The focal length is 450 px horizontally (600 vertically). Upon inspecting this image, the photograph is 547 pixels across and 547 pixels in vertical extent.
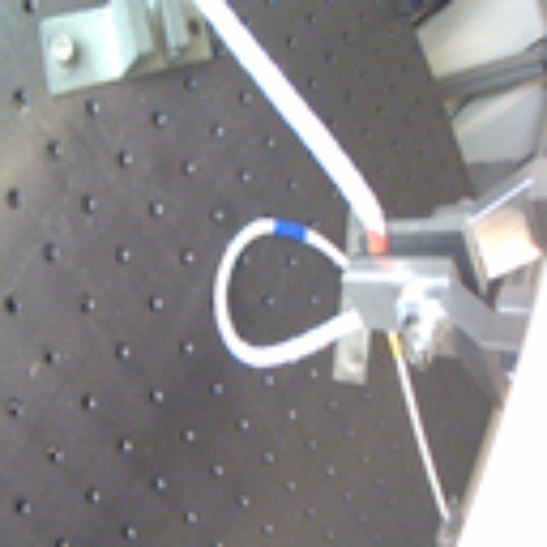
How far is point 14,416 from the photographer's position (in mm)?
179

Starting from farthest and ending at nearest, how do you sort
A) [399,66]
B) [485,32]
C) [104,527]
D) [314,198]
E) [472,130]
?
[472,130]
[485,32]
[399,66]
[314,198]
[104,527]

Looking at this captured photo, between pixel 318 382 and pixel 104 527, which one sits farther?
pixel 318 382

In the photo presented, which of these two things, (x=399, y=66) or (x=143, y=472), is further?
(x=399, y=66)

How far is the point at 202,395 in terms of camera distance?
236 mm

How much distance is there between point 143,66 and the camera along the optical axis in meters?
0.212

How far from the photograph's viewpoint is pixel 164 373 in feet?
0.730

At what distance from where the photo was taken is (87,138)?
0.651 ft

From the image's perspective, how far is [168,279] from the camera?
0.225m

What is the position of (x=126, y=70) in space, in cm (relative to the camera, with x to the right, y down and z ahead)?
(-6.9, -7.3, 20.1)

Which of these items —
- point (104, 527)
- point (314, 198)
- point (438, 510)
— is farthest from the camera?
point (438, 510)

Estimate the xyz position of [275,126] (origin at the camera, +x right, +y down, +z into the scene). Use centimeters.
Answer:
(0.4, -6.6, 26.6)

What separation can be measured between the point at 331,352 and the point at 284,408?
0.150 ft

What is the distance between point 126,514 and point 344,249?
0.608 ft

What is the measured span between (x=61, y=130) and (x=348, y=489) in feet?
0.831

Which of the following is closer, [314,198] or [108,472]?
[108,472]

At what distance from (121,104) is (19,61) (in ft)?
0.174

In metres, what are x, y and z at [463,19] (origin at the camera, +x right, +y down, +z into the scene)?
(0.506, -0.496, 1.033)

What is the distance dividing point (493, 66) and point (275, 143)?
92.4 cm

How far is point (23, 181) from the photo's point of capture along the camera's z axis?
0.592ft

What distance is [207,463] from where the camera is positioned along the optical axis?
0.236 m

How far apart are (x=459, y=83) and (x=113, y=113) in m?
1.017

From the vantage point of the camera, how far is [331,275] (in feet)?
0.961
